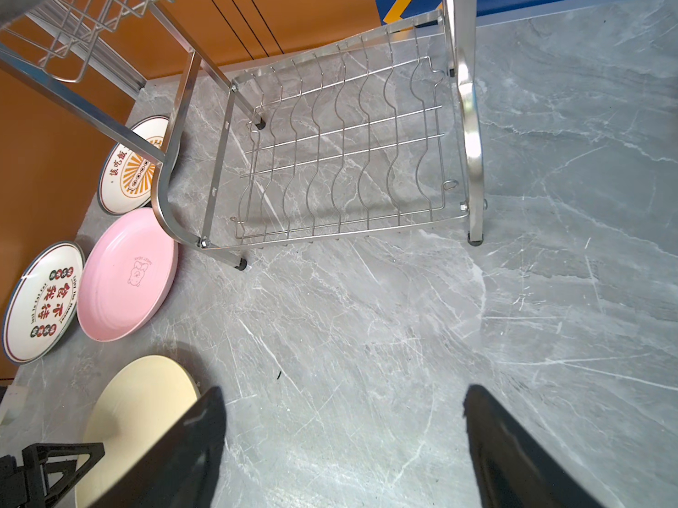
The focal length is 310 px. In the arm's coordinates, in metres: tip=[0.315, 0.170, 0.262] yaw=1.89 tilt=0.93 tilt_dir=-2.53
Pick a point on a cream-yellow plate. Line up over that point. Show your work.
Cream-yellow plate: at (151, 392)
Spot straight below the gripper: (432, 376)
Gap right in the picture ~ -0.373 m
Gap up in the picture ~ -0.020 m
Picture right, in the arm's axes = (cos(yaw), sin(yaw)) = (cos(1.89), sin(1.89)) = (-0.314, 0.949)
Picture up, in the arm's axes = (-sin(yaw), cos(yaw)) = (-0.949, -0.314)
Move = gap right * picture right + gap up * picture up = -0.373 * (-0.314, 0.949) + (-0.020) * (-0.949, -0.314) = (0.136, -0.348) m
Goal = tip + move = (0.315, 0.170) + (0.136, -0.348) = (0.451, -0.178) m
Length of the move = sqrt(0.136**2 + (-0.348)**2) = 0.374 m
Lined up before moving (within 0.02 m)? 0.374 >= 0.02, so no
